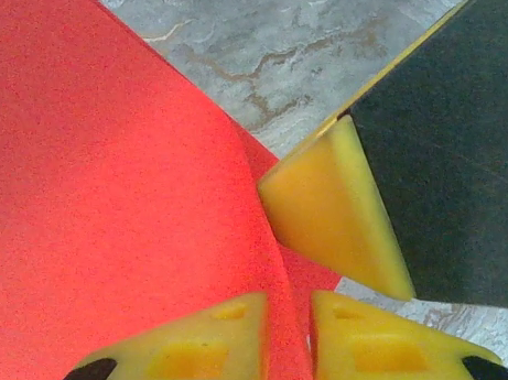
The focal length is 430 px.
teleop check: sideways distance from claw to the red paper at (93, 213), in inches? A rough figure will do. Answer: 2 inches left
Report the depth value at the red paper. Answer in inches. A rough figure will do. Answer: 4 inches
